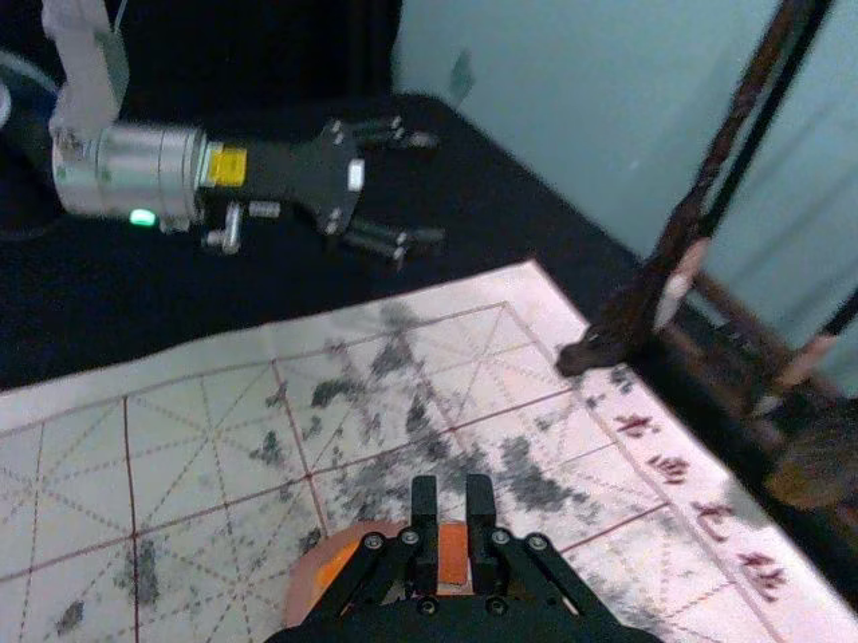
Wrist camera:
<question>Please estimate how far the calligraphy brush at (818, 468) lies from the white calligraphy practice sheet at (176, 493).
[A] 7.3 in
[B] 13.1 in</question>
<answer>B</answer>
